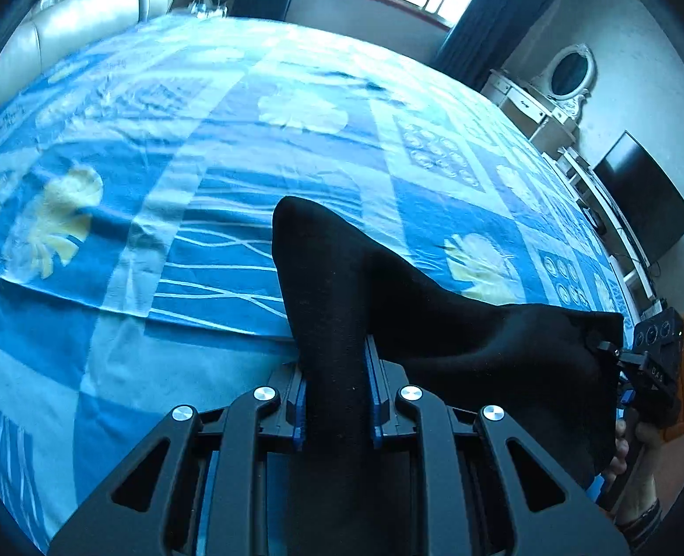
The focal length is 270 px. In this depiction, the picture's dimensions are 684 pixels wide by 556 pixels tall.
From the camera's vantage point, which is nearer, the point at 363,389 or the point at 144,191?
the point at 363,389

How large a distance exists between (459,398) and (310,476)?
102 mm

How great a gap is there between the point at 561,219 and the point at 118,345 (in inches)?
29.58

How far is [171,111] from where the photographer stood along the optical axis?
231 mm

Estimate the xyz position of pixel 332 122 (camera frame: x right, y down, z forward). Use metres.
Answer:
(-0.012, -0.198, 0.305)

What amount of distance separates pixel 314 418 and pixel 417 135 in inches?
16.42

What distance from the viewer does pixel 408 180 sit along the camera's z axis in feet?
0.926

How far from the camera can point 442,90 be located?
0.699 meters

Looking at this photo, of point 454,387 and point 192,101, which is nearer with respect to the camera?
point 454,387

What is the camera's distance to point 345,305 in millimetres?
106

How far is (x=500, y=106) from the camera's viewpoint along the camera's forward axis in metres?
1.876

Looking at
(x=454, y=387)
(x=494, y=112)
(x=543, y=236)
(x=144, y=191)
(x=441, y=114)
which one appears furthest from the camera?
(x=494, y=112)

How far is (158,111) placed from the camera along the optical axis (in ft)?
0.736

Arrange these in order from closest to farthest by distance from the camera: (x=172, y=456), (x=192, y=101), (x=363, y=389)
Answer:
(x=172, y=456) → (x=363, y=389) → (x=192, y=101)

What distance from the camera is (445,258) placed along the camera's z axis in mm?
231

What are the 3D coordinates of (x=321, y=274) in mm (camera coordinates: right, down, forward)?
(-8, -2, 105)

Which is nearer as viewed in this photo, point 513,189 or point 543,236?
point 543,236

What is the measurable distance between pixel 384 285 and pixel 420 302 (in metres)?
0.025

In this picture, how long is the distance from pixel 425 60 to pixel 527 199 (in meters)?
2.632

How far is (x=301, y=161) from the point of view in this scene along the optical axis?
0.239 meters

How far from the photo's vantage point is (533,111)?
147.9 centimetres

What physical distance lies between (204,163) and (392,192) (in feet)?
0.596

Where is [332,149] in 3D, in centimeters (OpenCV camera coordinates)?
(-1.0, -13.7, 26.7)
